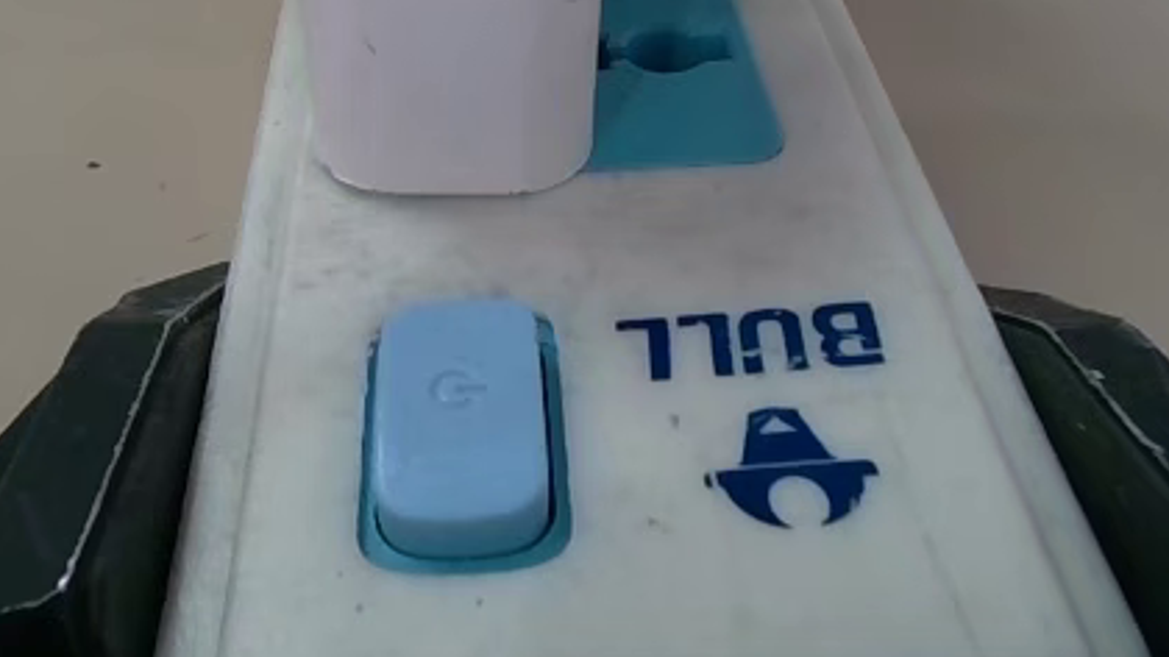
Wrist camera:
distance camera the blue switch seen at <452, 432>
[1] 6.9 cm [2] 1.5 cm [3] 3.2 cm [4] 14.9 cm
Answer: 1
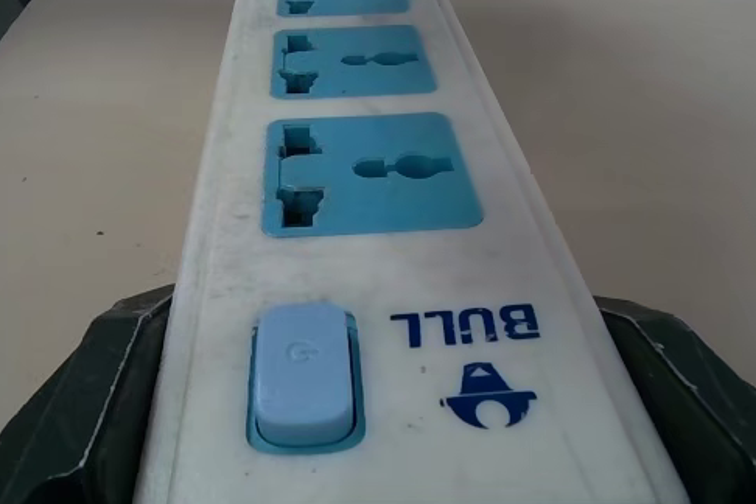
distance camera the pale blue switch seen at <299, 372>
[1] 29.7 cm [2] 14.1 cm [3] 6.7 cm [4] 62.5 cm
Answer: 3
